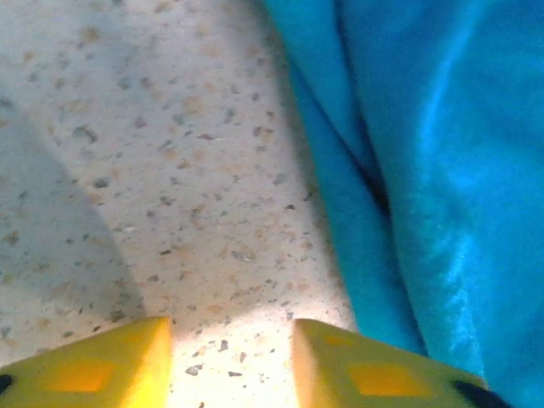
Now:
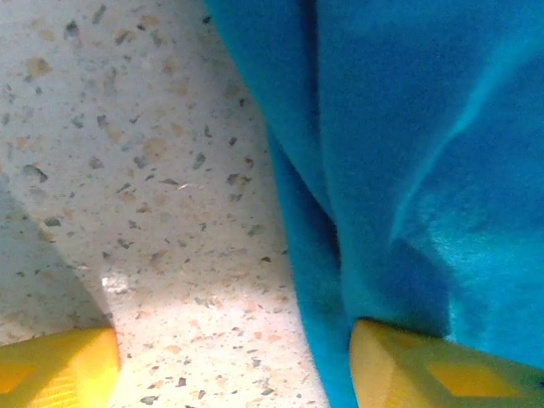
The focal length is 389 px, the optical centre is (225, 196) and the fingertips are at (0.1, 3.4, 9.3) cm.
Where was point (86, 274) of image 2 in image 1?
[131, 236]
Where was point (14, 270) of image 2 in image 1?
[63, 237]
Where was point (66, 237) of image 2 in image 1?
[113, 198]
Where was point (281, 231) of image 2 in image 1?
[301, 178]
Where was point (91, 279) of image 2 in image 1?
[137, 240]
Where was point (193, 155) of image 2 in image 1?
[223, 111]
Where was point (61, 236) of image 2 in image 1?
[108, 197]
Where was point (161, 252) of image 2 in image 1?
[200, 207]
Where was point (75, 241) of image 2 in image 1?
[121, 202]
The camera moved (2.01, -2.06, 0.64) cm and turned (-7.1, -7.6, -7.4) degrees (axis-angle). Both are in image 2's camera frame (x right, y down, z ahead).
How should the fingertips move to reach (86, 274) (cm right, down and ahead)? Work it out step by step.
In image 1: (131, 236)
Lens distortion: small
Without the rotation = (131, 236) rotated by (7.1, 7.6, 7.4) degrees = (183, 179)
Parallax in x = 183 − 86 = 97 px
Pixels from centre = 183 − 225 = -42 px
Depth = (focal length × move right − pixels from centre × move ahead) / parallax = (389 × 2.01 − (-42) × 0.64) / 97 = (781.89 − (-26.88)) / 97 = 808.77 / 97 = 8.3 cm
Right of the camera = (x − centre x) × depth / focal length = (86 − 225) × 8.3 / 389 = -3.0 cm
Down from the camera = (y − centre y) × depth / focal length = (274 − 196) × 8.3 / 389 = 1.7 cm
Offset = (right, down, depth) − fingertips = (-3.0, 1.7, 8.3) − (0.1, 3.4, 9.3) = (-3.1, -1.7, -1.0) cm
Would the fingertips close on that exact spot? no
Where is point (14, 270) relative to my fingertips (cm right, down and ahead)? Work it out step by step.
In image 1: (63, 237)
Lens distortion: small
Without the rotation = (63, 237) rotated by (7.1, 7.6, 7.4) degrees = (120, 171)
Parallax in x = 120 − 14 = 106 px
Pixels from centre = 120 − 225 = -105 px
Depth = (focal length × move right − pixels from centre × move ahead) / parallax = (389 × 2.01 − (-105) × 0.64) / 106 = (781.89 − (-67.2)) / 106 = 849.09 / 106 = 8.0 cm
Right of the camera = (x − centre x) × depth / focal length = (14 − 225) × 8.0 / 389 = -4.3 cm
Down from the camera = (y − centre y) × depth / focal length = (270 − 196) × 8.0 / 389 = 1.5 cm
Offset = (right, down, depth) − fingertips = (-4.3, 1.5, 8.0) − (0.1, 3.4, 9.3) = (-4.4, -1.9, -1.3) cm
Would the fingertips close on that exact spot? no
